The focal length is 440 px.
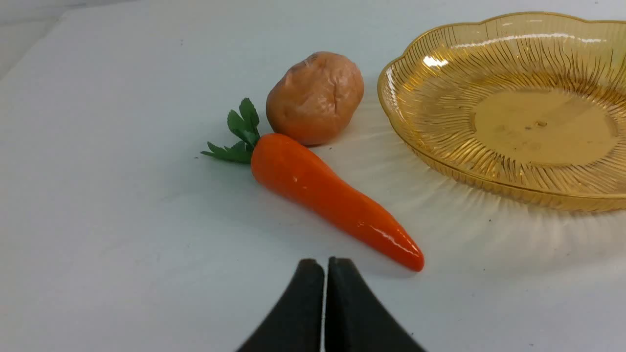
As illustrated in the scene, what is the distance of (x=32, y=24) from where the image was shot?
640 mm

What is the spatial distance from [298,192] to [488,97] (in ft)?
0.658

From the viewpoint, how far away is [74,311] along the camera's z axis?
260mm

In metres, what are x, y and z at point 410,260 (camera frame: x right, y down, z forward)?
(0.054, 0.045, 0.253)

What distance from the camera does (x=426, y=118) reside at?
358 mm

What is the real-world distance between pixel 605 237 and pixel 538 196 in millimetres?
47

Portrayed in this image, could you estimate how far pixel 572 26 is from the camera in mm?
384

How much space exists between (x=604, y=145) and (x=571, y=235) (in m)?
0.096

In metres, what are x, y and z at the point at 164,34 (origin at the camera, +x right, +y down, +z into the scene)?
(-0.192, -0.188, 0.567)

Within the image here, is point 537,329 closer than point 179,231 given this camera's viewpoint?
Yes

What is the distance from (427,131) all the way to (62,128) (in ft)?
1.088

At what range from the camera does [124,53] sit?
1.749 feet

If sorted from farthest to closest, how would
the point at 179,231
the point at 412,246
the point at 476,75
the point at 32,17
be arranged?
the point at 32,17, the point at 476,75, the point at 179,231, the point at 412,246

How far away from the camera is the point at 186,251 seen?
0.287 meters

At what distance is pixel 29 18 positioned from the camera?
66.3 centimetres

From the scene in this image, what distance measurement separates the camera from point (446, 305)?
239mm

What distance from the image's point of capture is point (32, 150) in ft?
1.291

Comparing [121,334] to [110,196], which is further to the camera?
[110,196]

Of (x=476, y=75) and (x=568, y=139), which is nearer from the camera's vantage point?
(x=568, y=139)

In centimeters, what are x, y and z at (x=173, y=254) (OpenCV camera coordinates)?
(-9.1, 4.7, 28.6)

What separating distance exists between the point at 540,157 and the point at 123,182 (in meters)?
0.314

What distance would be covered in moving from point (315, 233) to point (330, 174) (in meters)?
0.040

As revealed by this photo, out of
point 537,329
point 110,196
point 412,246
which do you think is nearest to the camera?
point 537,329
